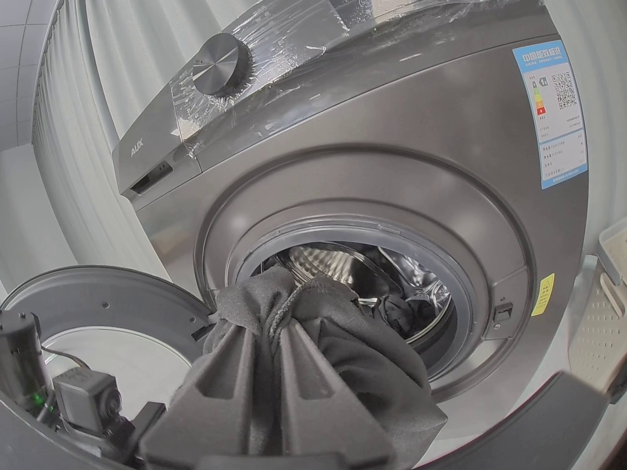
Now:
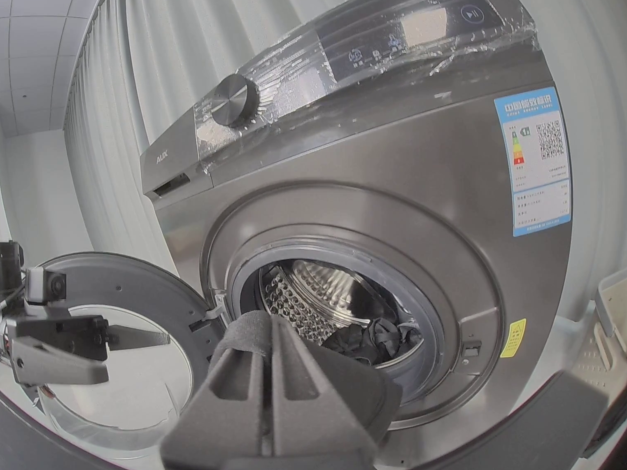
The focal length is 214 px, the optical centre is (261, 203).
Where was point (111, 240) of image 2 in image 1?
[95, 253]
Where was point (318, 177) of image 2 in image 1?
[332, 143]
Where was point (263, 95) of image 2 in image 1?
[257, 53]
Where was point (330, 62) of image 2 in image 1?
[338, 10]
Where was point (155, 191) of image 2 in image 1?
[133, 188]
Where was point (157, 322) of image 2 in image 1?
[155, 336]
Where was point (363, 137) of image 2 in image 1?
[382, 91]
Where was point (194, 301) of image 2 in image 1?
[194, 307]
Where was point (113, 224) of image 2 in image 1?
[94, 235]
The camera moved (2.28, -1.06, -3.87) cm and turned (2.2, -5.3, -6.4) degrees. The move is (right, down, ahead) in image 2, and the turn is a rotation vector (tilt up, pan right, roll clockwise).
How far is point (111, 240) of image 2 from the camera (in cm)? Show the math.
Match in image 1: (95, 253)
Lens distortion: too large to triangulate
Depth ~ 210.8 cm
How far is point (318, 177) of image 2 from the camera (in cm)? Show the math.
Match in image 1: (332, 143)
Lens distortion: small
Without the rotation = (332, 143) rotated by (-2.2, 5.3, 6.4) degrees = (360, 159)
Disparity in x = 360 - 318 = 42 px
Pixels from centre = 360 - 261 = 99 px
Depth = (focal length * move right - pixels from centre * move ahead) / disparity = (214 * 2.28 - 99 * (-3.87)) / 42 = (487.92 - (-383.13)) / 42 = 871.05 / 42 = 20.7 cm
